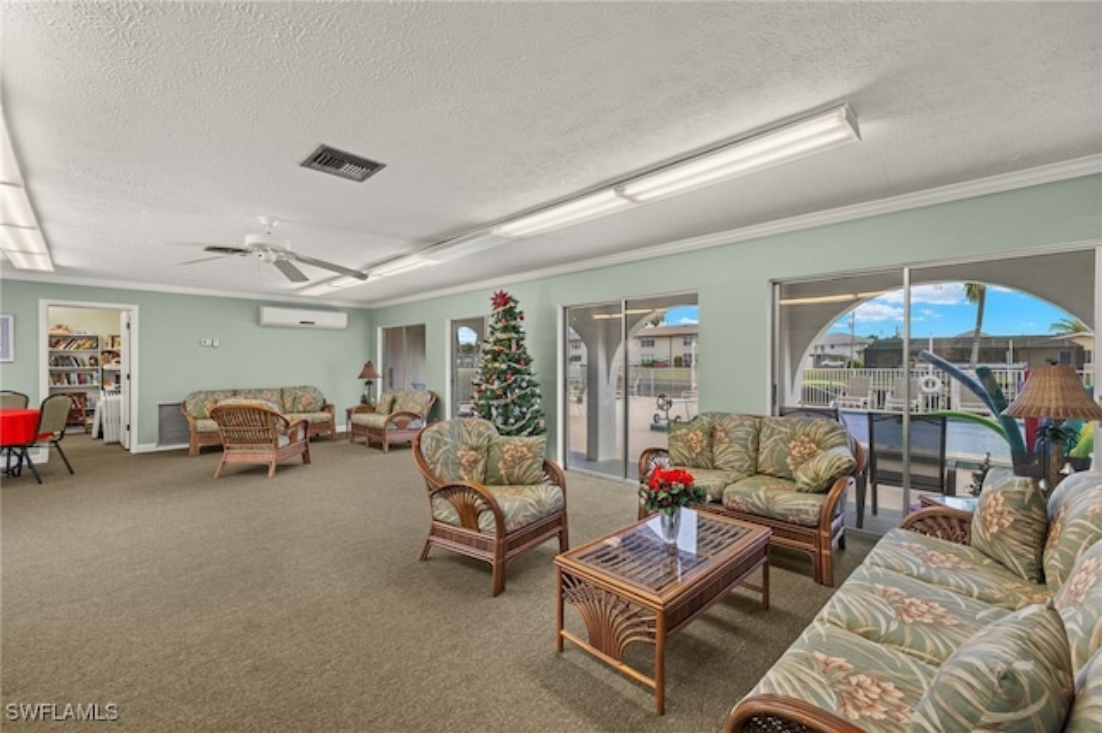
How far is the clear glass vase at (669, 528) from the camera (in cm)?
238.5
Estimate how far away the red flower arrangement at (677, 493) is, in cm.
234.2
